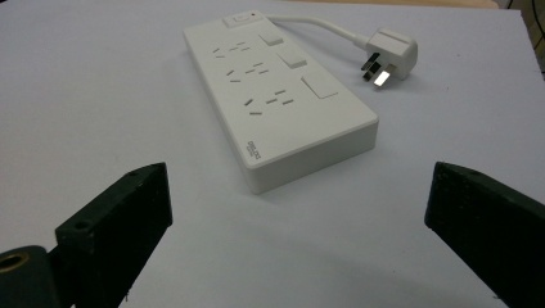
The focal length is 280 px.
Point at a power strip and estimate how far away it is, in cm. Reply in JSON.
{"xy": [300, 125], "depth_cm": 17.0}
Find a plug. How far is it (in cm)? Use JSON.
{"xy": [392, 48], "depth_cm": 20.8}
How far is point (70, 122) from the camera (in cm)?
23.7
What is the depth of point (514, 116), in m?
0.190
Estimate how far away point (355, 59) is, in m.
0.260
